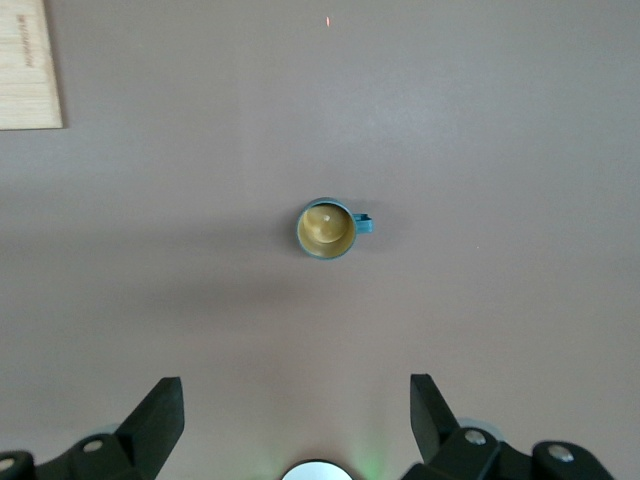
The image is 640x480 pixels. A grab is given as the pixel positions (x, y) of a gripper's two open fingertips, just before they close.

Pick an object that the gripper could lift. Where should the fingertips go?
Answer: [[334, 228], [358, 249]]

